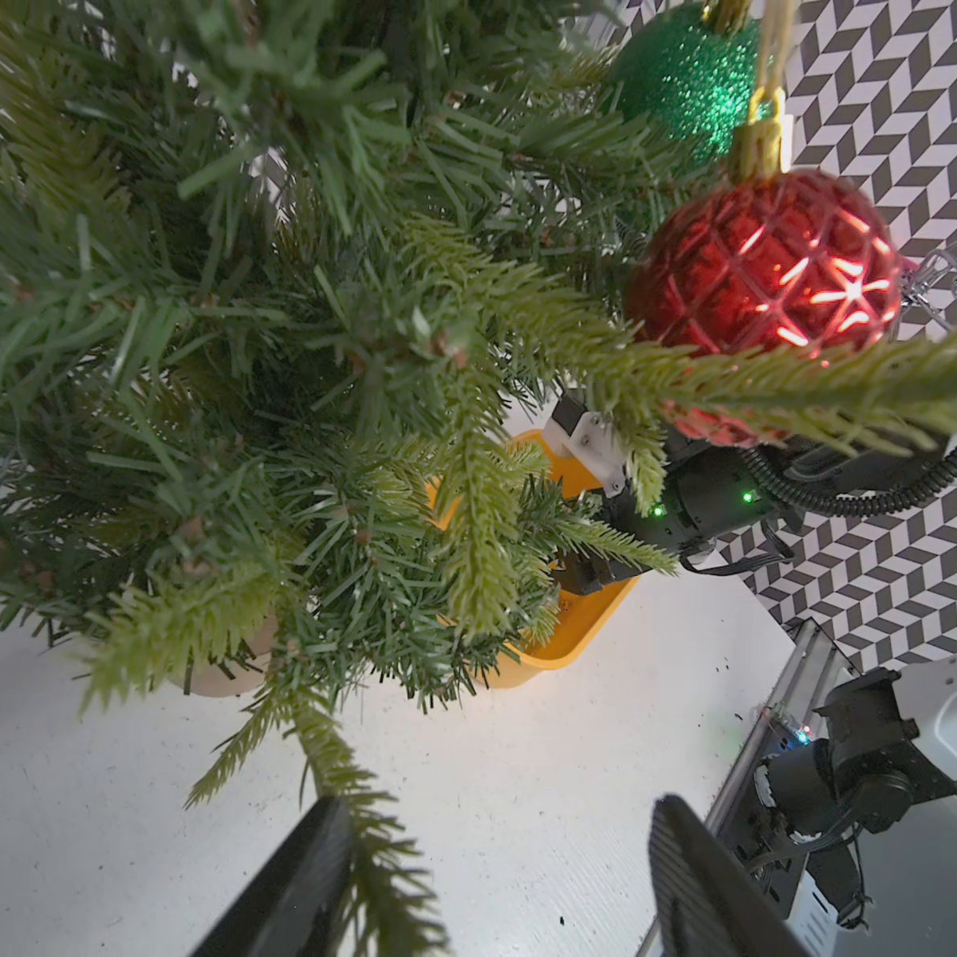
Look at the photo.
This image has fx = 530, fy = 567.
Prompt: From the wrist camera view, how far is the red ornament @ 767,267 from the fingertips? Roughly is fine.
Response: Roughly 109 millimetres.

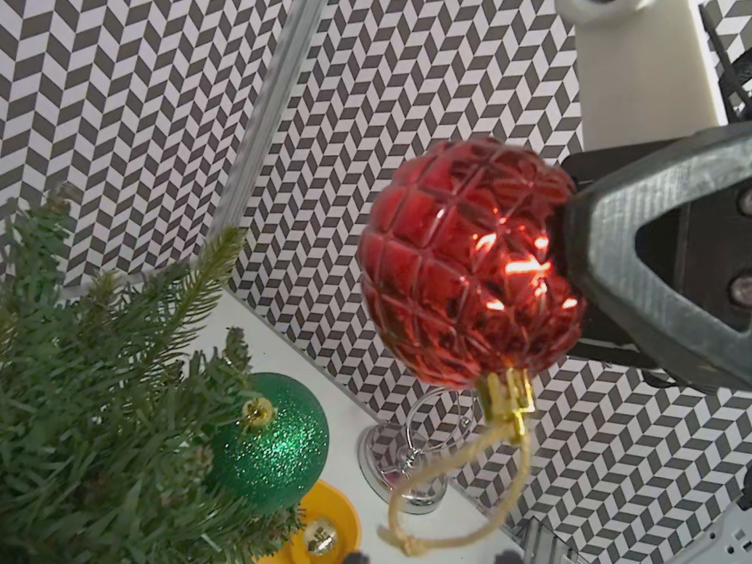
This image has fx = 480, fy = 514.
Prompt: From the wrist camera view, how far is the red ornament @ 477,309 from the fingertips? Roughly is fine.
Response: Roughly 49 millimetres.

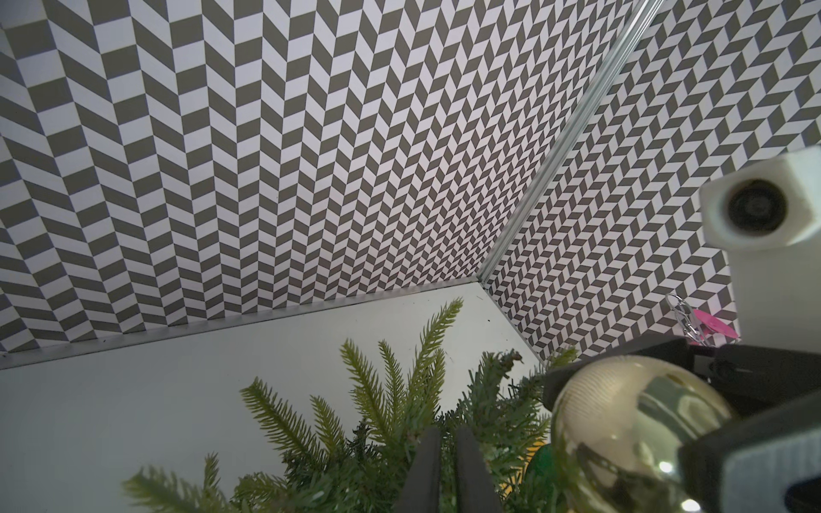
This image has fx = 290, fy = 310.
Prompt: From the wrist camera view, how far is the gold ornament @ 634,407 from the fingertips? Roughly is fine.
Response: Roughly 61 millimetres.

